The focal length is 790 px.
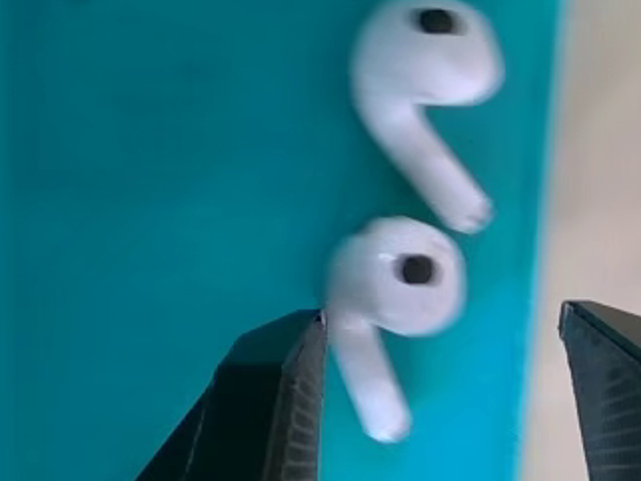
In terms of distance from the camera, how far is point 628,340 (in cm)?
7.9

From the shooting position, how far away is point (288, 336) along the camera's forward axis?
0.084 meters

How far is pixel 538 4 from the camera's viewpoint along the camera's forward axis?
0.115 metres

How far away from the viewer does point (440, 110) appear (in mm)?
116

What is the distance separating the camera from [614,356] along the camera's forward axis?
0.266 feet

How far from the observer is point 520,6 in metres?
0.115

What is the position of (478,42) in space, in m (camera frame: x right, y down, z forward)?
(0.021, -0.026, 0.102)

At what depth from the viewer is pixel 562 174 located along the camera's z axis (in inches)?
4.79

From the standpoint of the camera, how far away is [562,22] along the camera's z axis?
0.382 feet

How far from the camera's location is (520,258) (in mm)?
122
